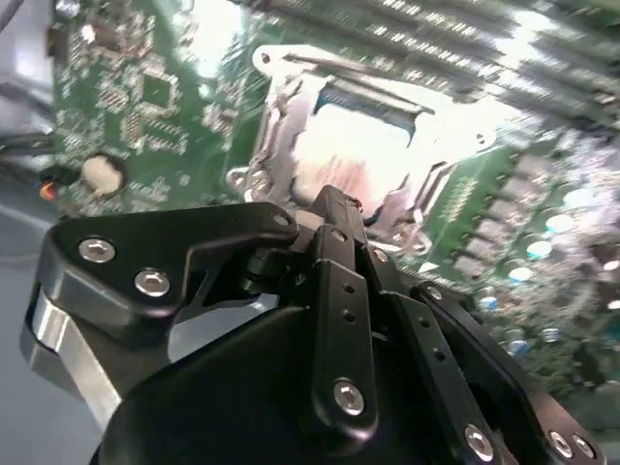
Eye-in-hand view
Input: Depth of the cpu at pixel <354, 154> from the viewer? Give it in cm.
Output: Roughly 16.5 cm from the viewpoint.
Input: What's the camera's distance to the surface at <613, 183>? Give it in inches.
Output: Somewhere near 6.3 in.
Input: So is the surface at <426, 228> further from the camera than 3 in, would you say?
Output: Yes.
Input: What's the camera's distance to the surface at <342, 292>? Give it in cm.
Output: Roughly 9.0 cm from the viewpoint.
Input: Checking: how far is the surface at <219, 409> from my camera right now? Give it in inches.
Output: Close to 2.3 in.
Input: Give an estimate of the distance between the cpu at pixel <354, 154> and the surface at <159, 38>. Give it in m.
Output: Close to 0.098 m.
